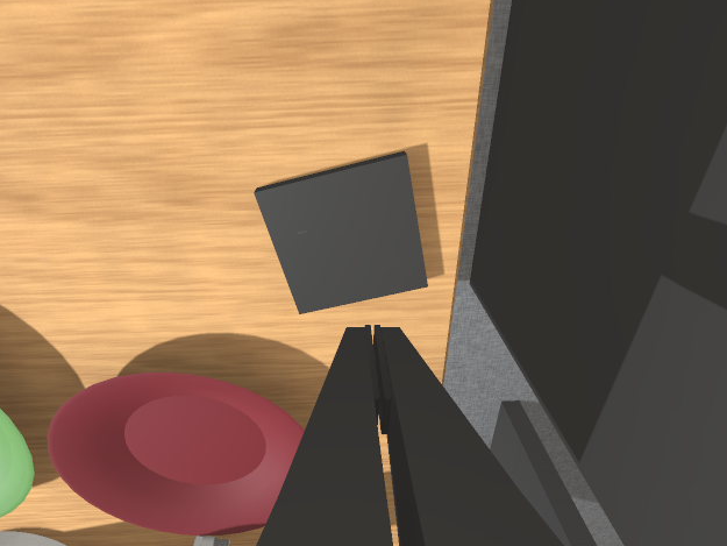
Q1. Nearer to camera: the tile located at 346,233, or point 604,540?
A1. The tile located at 346,233.

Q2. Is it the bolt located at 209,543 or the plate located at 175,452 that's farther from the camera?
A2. The bolt.

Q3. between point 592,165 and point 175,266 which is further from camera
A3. Point 592,165.

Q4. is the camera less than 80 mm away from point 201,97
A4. No.

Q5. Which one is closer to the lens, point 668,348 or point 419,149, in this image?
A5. Point 419,149.

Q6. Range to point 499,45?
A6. Around 910 mm.

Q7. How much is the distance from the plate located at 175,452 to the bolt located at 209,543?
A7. Around 106 mm.

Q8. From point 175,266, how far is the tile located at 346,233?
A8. Around 85 mm.

